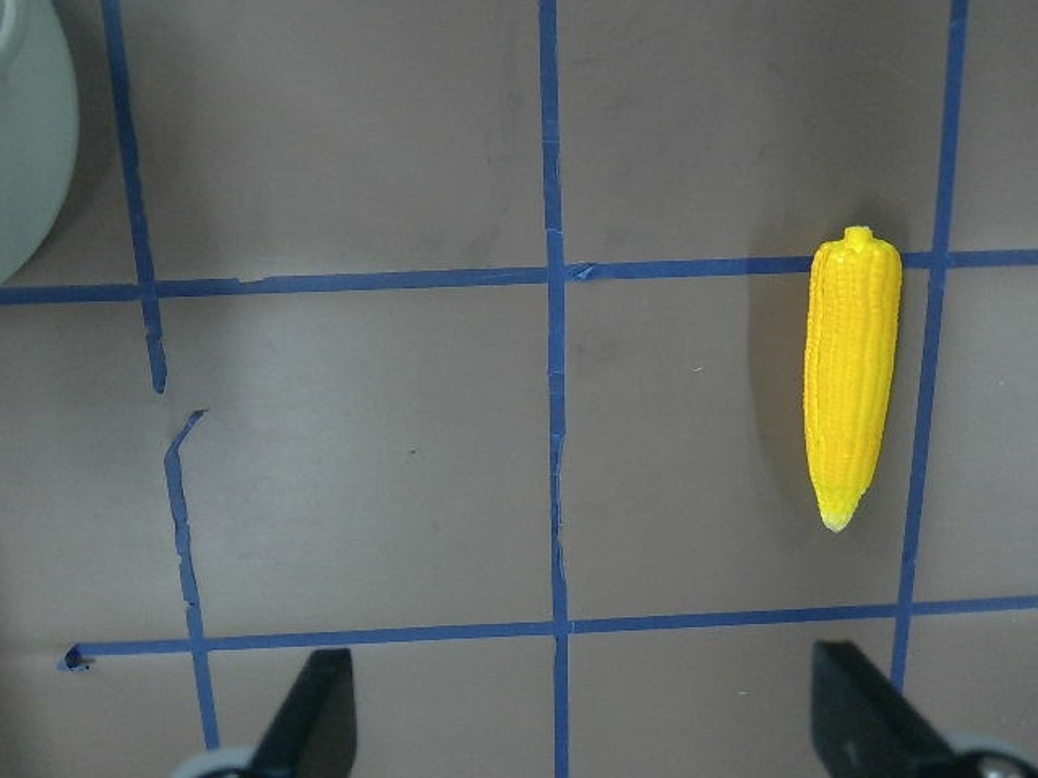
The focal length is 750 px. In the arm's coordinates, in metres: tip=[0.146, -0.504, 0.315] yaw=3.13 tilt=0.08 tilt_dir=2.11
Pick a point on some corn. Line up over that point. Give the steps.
Corn: pixel (855, 271)
Spot straight below the gripper: (524, 398)
Error right in the picture ≈ 0.184 m
Error up in the picture ≈ 0.076 m
Picture right, in the arm's axes = (cos(yaw), sin(yaw)) = (cos(3.13), sin(3.13)) = (-1.000, 0.012)
Picture up, in the arm's axes = (-sin(yaw), cos(yaw)) = (-0.012, -1.000)
Move = error right × picture right + error up × picture up = 0.184 × (-1.000, 0.012) + 0.076 × (-0.012, -1.000) = (-0.185, -0.074) m
Target = tip + move = (0.146, -0.504) + (-0.185, -0.074) = (-0.039, -0.578) m
Distance to move = √((-0.185)² + (-0.074)²) = 0.199 m
Lined up before the move (within 0.02 m)? 0.199 ≥ 0.02, so no
